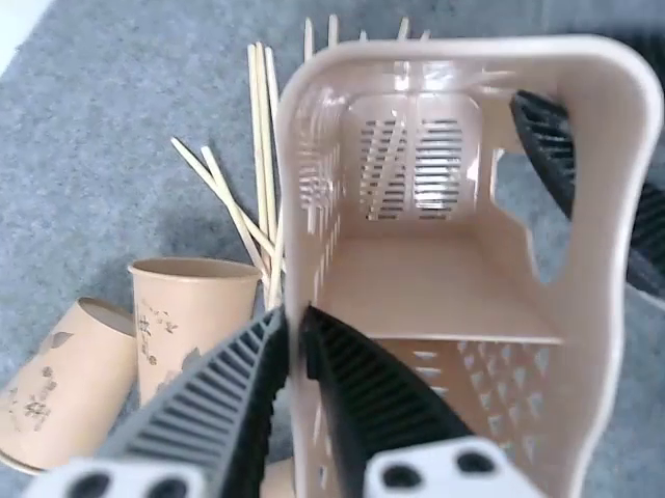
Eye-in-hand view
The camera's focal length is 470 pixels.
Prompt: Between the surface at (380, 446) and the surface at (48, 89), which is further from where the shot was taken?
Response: The surface at (48, 89)

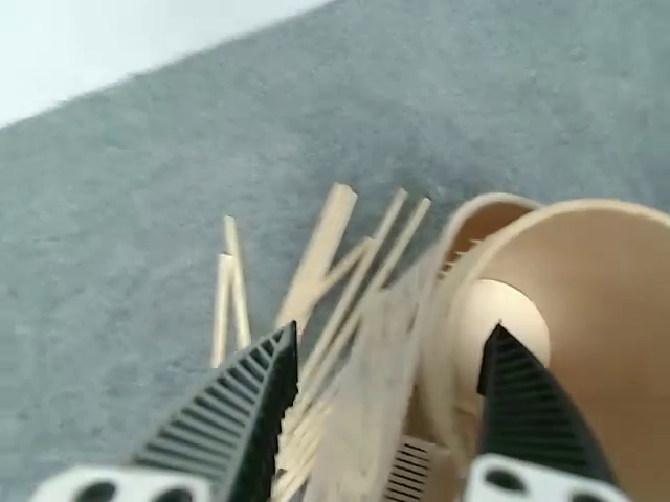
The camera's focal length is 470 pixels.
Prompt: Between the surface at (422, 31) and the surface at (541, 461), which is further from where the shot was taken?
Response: The surface at (422, 31)

